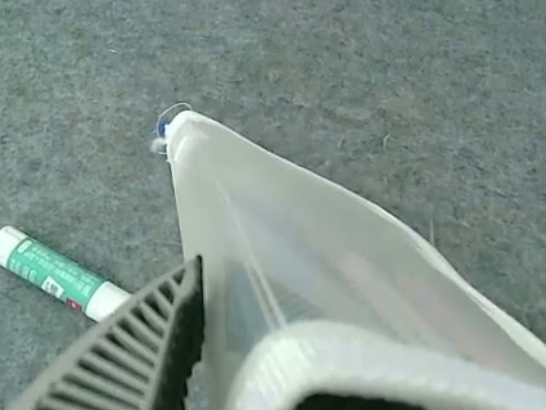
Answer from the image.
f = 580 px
Query: From the camera's viewpoint, is pixel (405,388) closer in than pixel (140,239)?
Result: yes
Query: What distance is the green-and-white glue stick at (55,273) from the camera at? Spell it out.
Result: thirty-one centimetres
Query: Which sits further from the lens, pixel (45,296) or pixel (206,84)?
Result: pixel (206,84)
Query: What distance separates pixel (96,215) from the camera? Spell it out.
Result: thirty-three centimetres
